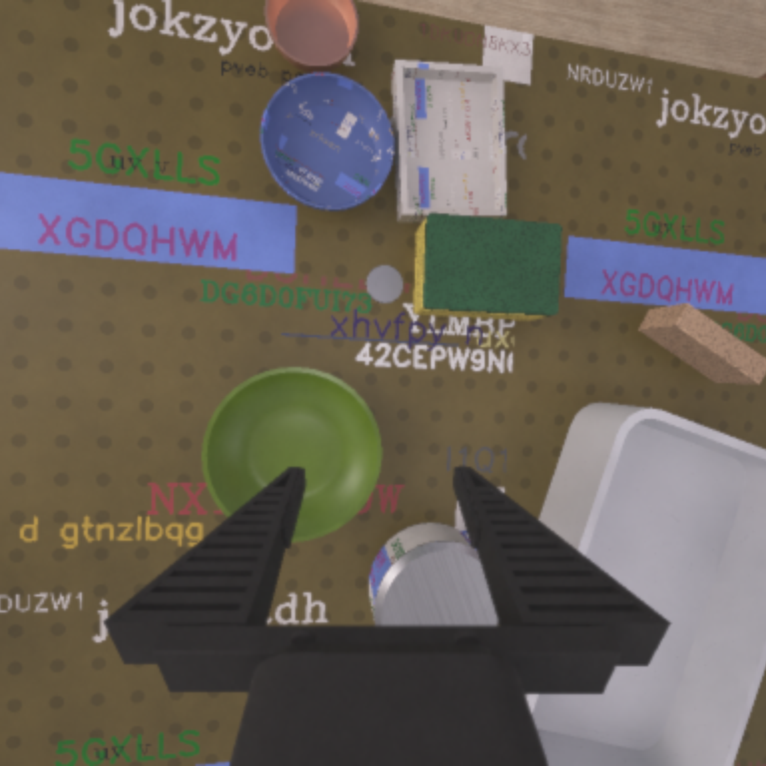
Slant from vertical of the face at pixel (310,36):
90 deg
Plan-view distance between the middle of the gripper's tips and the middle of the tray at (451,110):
205 mm
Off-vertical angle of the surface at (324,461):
90 deg
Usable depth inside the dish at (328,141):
14 mm
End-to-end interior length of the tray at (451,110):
89 mm
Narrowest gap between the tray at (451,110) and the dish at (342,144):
5 mm
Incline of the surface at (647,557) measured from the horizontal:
0 deg
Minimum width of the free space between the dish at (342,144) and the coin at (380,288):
39 mm
